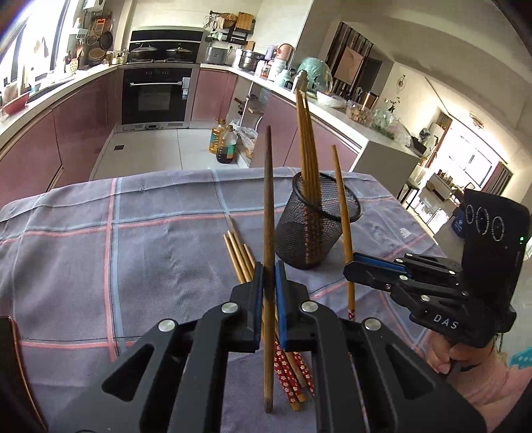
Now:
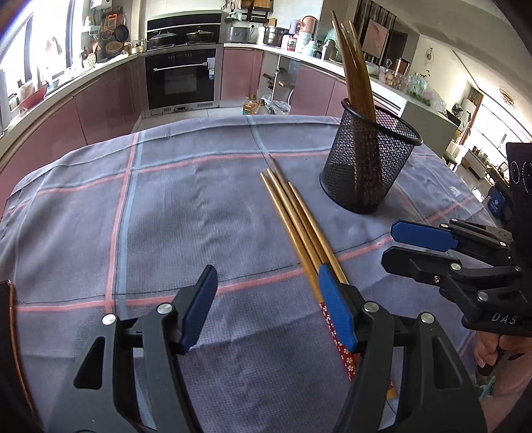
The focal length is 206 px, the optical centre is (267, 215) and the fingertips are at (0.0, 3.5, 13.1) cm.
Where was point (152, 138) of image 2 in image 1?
[128, 190]
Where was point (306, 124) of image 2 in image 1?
[264, 179]
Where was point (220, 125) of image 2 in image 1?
[188, 181]
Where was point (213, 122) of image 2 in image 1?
[182, 178]
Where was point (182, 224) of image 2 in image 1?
[160, 282]
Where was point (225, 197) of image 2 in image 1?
[193, 258]
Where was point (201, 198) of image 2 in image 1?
[174, 259]
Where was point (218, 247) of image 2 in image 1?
[189, 302]
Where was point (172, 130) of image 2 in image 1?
[146, 183]
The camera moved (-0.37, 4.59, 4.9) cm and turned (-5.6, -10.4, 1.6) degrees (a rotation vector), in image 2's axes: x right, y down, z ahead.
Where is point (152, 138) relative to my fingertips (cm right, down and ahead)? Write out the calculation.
Match in image 1: (128, 190)
Lens distortion: too large to triangulate
Depth by eye ≈ 23.6 cm
Right of the camera ≈ -15.8 cm
Down from the camera ≈ -10.6 cm
From the fingertips = (right, down, depth) - fingertips = (-15.8, -10.6, 23.6) - (0.0, 3.5, 13.1) = (-15.8, -14.1, 10.5) cm
Between the fingers? no
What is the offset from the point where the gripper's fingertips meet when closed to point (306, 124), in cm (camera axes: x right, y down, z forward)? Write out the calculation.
Match in image 1: (264, 179)
Lens distortion: too large to triangulate
Depth by eye ≈ 30.9 cm
Right of the camera ≈ 6.4 cm
Down from the camera ≈ -15.0 cm
From the fingertips = (right, down, depth) - fingertips = (6.4, -15.0, 30.9) - (0.0, 3.5, 13.1) = (6.4, -18.5, 17.8) cm
Between the fingers? no
